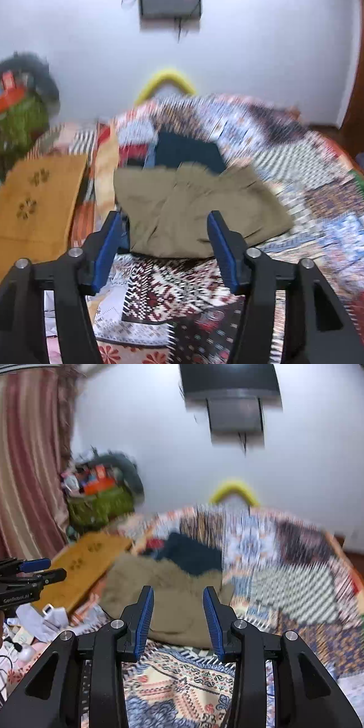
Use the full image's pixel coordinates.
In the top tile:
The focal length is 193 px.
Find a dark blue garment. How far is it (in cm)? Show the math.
Location: (188, 153)
Opposite edges: (155, 148), (222, 156)
Size in pixels = √((222 - 155)² + (156 - 148)²) = 67 px
True size ≈ 17.8 cm
Distance from the camera = focal length × true size / size in pixels = 193 × 17.8 / 67 = 51.3 cm
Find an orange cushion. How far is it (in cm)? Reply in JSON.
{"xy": [32, 215], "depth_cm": 42.9}
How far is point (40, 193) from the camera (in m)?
0.49
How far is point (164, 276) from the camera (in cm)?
31.8
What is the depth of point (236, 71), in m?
1.29
